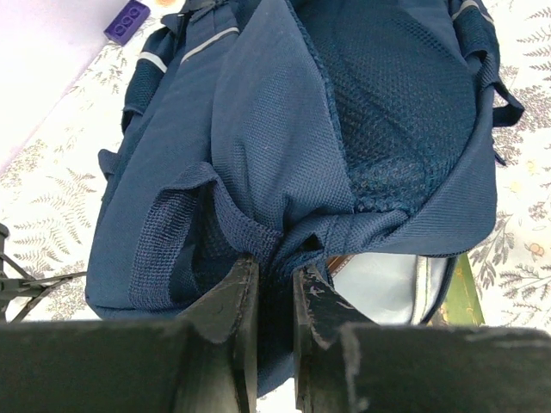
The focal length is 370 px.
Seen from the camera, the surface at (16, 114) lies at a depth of 47.1 centimeters.
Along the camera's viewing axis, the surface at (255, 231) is 12.5 centimeters out.
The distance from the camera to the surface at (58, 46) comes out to 46.9 centimeters.
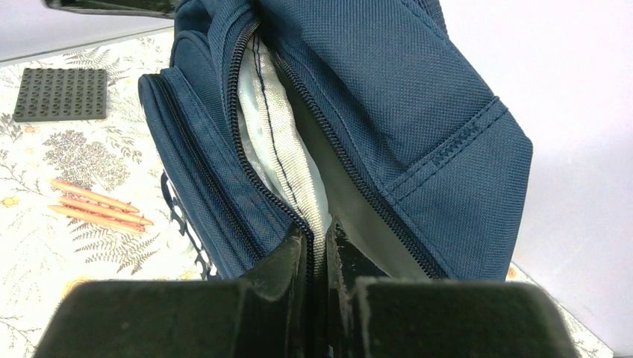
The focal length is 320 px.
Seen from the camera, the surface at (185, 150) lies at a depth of 16.2 centimeters.
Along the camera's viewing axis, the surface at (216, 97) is 16.0 centimeters out.
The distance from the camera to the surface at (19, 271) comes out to 41.5 centimeters.
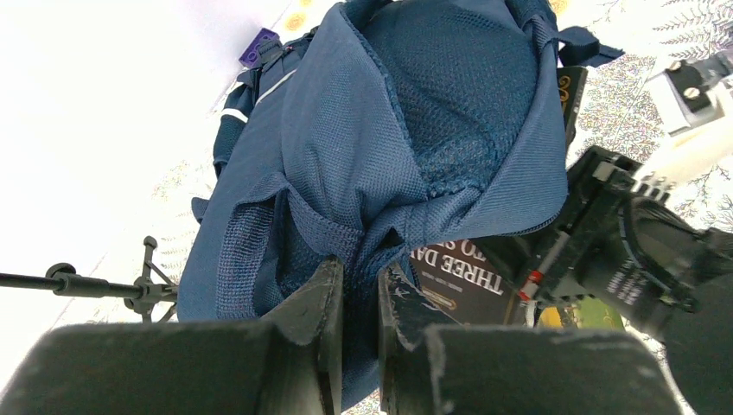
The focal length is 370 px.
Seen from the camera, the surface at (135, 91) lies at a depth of 45.6 centimeters.
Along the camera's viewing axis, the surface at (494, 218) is 13.5 centimeters out.
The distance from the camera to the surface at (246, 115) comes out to 24.3 centimeters.
